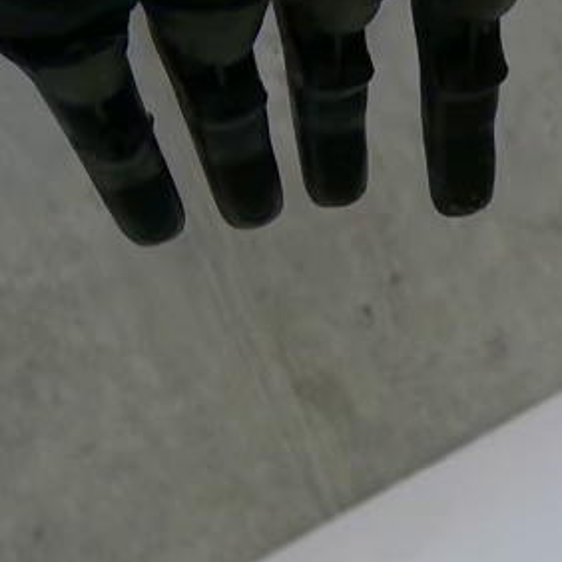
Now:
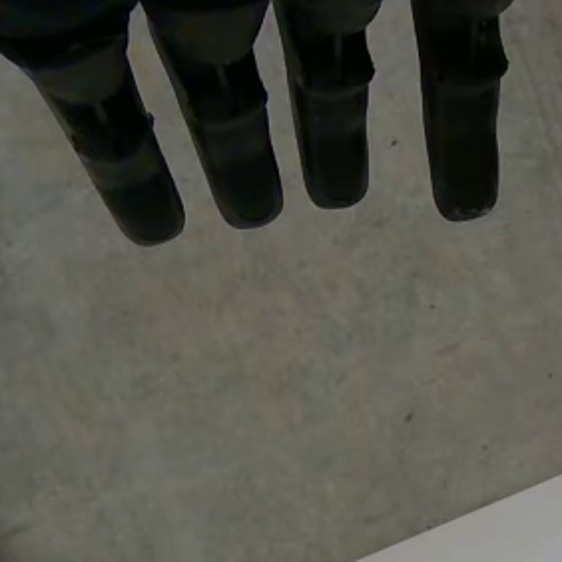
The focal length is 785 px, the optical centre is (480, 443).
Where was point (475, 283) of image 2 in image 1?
[110, 372]
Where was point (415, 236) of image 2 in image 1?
[28, 320]
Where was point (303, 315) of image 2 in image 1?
out of view
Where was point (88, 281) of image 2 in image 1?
out of view
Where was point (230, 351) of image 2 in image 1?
out of view
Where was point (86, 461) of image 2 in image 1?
out of view
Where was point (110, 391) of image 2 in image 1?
out of view
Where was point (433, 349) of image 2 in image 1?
[63, 451]
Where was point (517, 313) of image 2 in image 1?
[165, 403]
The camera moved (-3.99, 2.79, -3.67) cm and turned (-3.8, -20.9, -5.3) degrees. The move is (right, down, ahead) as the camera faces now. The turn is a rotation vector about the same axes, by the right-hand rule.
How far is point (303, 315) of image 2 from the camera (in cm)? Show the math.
Match in image 1: out of view, so can't triangulate
Depth ≈ 65.4 cm
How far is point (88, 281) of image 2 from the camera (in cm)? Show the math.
Match in image 1: out of view, so can't triangulate
Depth ≈ 62.1 cm
